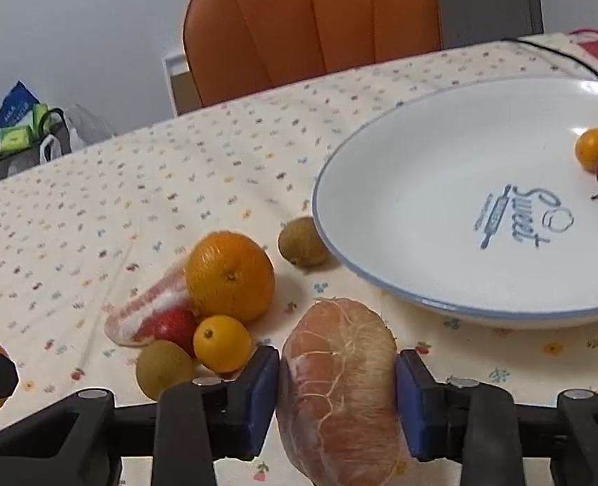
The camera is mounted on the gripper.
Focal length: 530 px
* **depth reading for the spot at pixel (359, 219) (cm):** 26.0
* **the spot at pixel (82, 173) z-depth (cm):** 50.9
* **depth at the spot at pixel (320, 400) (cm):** 11.7
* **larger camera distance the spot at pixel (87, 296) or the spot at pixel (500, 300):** spot at pixel (87, 296)
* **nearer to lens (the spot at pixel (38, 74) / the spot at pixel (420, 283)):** spot at pixel (420, 283)
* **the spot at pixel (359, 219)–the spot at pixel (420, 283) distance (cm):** 5.0
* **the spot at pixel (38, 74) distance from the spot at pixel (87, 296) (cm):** 198.6
